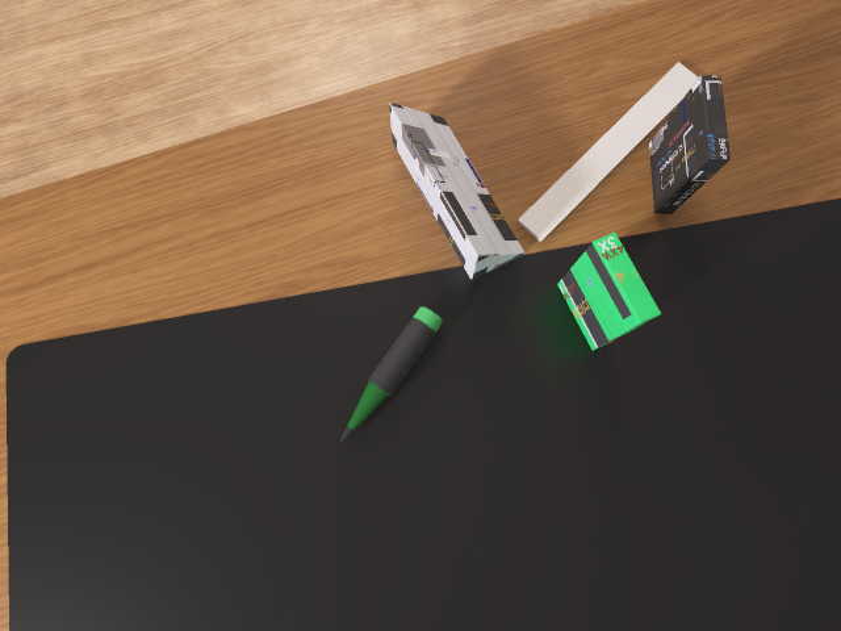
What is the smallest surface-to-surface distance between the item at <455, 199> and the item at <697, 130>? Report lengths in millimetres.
102 millimetres
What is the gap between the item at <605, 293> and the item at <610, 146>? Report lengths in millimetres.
34 millimetres
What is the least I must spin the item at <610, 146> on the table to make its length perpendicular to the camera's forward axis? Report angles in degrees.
45 degrees
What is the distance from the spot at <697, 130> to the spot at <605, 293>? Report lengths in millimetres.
124 millimetres
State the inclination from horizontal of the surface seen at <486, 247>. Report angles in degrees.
48 degrees
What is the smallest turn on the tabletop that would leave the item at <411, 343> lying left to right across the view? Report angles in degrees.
55 degrees
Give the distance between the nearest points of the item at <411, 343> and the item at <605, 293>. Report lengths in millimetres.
88 millimetres
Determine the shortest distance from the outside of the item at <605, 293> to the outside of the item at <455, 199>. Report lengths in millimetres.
32 millimetres
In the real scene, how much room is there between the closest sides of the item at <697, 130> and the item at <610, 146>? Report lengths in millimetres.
6 millimetres
